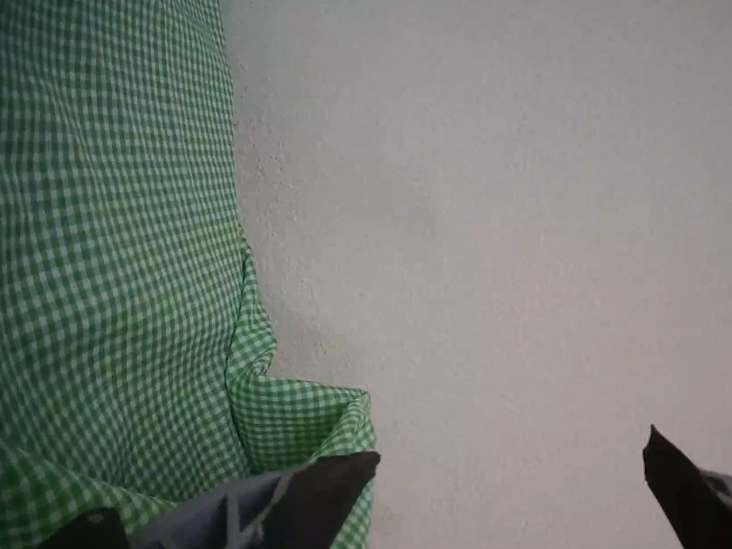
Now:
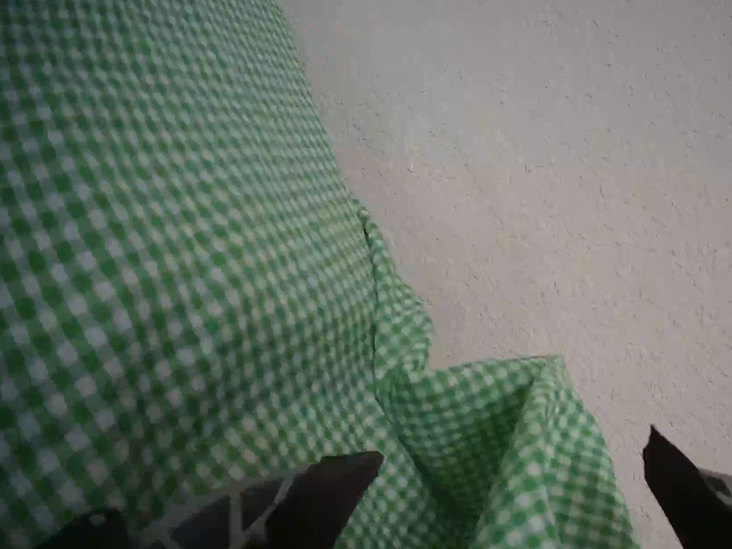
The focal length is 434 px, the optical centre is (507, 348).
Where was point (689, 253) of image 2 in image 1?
[469, 342]
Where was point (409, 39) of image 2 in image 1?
[322, 126]
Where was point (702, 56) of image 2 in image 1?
[515, 214]
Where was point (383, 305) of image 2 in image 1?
[243, 323]
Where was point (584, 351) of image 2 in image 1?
[383, 388]
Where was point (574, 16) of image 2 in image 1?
[441, 157]
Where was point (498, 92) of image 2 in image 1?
[373, 191]
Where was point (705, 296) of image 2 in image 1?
[473, 372]
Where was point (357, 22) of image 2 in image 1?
[288, 96]
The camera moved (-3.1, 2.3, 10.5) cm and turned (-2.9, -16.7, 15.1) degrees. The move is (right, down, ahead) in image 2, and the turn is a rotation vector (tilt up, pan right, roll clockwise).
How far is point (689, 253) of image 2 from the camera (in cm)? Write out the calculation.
Match in image 1: (469, 342)
Lens distortion: small
Corrected for the turn = (469, 342) rotated by (2.9, 16.7, -15.1) degrees = (592, 313)
Shift in x = 592 − 689 = -97 px
Pixels from centre = 592 − 507 = 85 px
Depth = (focal length × move right − pixels from centre × move ahead) / shift = (434 × (-3.1) − 85 × 10.5) / (-97) = (-1345.4 − 892.5) / (-97) = -2237.9 / (-97) = 23.1 cm
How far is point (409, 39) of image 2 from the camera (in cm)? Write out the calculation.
Match in image 1: (322, 126)
Lens distortion: too large to triangulate
Depth ≈ 23.0 cm
